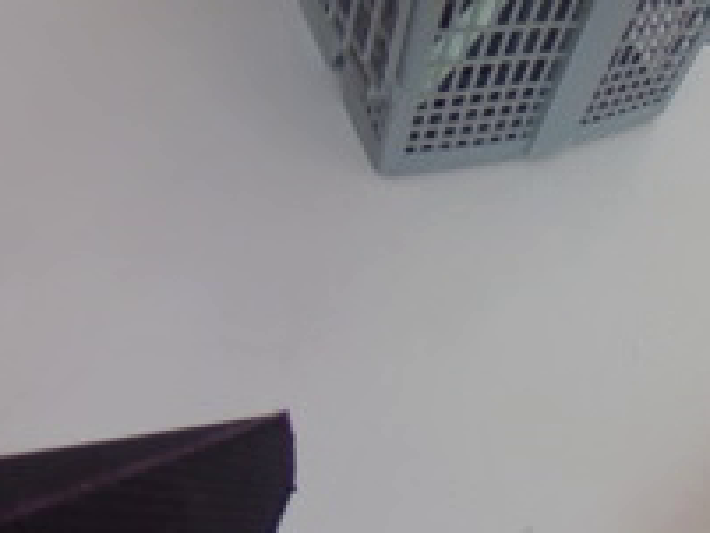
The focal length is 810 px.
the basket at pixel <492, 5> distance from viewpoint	24.3 cm.
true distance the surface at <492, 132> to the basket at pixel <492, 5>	6.9 cm.
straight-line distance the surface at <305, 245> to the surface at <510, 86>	9.4 cm.
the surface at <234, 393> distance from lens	26.3 cm.
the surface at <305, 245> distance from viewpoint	29.6 cm.
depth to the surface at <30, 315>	27.0 cm.
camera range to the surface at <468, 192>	31.7 cm.
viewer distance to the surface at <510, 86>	28.1 cm.
